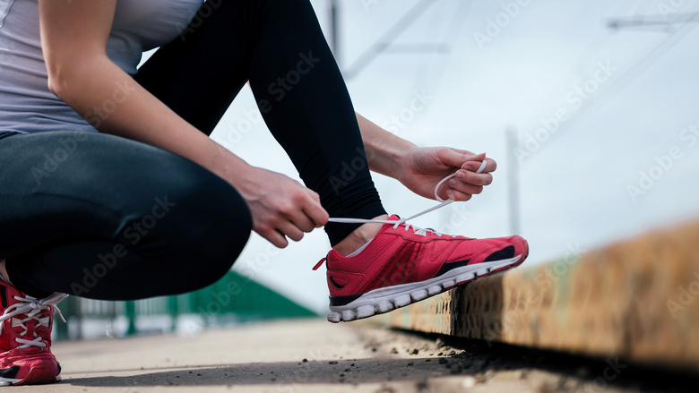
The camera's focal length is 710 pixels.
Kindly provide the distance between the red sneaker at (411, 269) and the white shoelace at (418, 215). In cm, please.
7.4
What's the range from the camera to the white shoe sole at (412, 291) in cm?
90.6
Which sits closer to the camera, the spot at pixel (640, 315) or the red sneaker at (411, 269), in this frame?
spot at pixel (640, 315)
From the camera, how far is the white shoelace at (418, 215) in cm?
93.0
